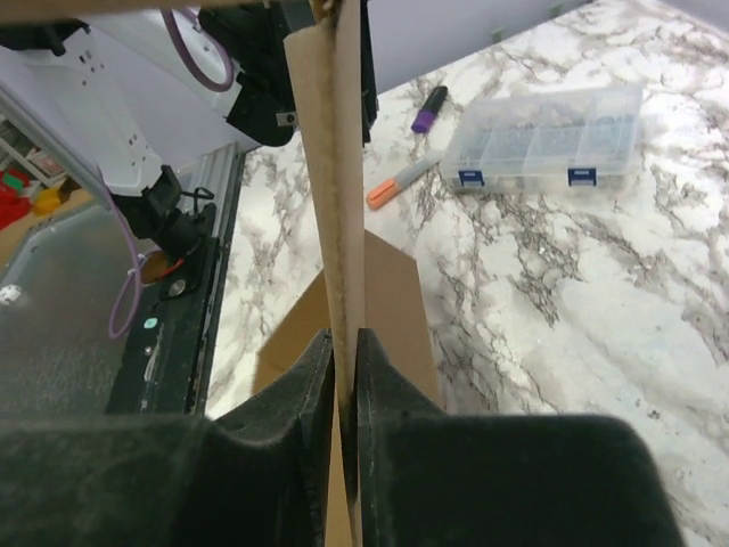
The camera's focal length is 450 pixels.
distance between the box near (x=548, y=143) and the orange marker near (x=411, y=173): 17.8 centimetres
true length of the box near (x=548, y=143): 20.1 centimetres
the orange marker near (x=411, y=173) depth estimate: 59.5 centimetres
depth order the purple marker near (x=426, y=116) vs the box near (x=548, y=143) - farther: The purple marker
